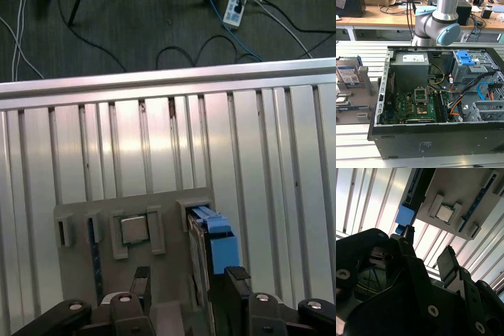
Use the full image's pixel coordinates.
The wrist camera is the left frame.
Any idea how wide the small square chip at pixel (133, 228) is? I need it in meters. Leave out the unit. 0.031
